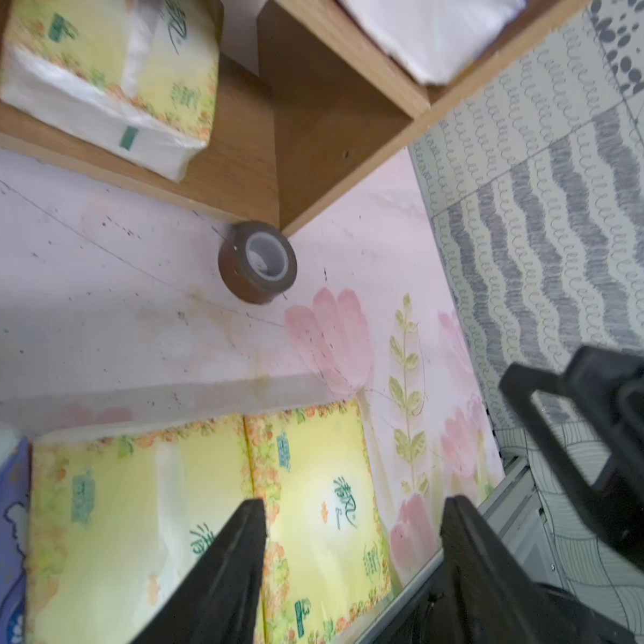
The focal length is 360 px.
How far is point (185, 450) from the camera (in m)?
0.179
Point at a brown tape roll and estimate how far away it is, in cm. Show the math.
Position in the image: (255, 256)
Endpoints: (224, 282), (286, 239)
Apparent span = √((286 - 224)² + (282 - 239)²) = 75 px
Real span ≈ 5.9 cm
Depth = focal length · real span / apparent span = 360 · 5.9 / 75 = 28.3 cm
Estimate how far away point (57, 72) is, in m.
0.176
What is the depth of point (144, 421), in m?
0.214
